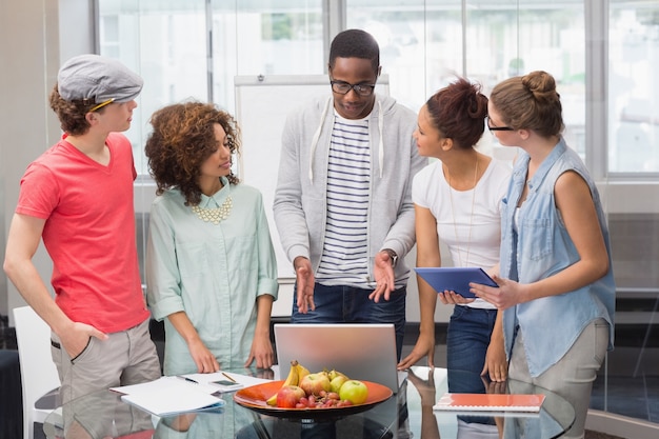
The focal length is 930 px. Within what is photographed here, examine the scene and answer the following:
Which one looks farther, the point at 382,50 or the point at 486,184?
the point at 382,50

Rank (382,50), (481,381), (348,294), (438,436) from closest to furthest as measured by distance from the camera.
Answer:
(438,436)
(481,381)
(348,294)
(382,50)

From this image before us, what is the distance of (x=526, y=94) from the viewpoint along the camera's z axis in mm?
2498

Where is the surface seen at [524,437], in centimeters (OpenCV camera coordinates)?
(42, 47, 202)

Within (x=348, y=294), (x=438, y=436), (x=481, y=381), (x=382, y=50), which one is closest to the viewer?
(x=438, y=436)

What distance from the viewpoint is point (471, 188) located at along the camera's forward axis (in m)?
2.85

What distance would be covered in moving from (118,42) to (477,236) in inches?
169

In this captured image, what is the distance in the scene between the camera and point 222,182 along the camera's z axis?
9.73 ft

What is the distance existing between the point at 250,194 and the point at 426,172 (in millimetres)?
564

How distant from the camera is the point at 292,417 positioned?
7.08 ft

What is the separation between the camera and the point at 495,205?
2.82 metres

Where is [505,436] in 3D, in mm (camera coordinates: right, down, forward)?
(384, 473, 2029)

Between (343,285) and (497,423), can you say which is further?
(343,285)

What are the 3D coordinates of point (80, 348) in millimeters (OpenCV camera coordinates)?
(-687, 358, 2570)

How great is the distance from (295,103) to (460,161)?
8.33 feet

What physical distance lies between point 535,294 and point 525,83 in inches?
22.2

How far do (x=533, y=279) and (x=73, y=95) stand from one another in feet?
4.52

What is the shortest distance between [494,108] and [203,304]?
1.04 metres

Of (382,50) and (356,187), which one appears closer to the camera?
(356,187)

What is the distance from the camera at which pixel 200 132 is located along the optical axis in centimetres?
283

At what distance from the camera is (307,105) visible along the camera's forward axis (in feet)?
10.2

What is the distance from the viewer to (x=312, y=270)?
2986mm

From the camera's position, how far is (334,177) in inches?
121
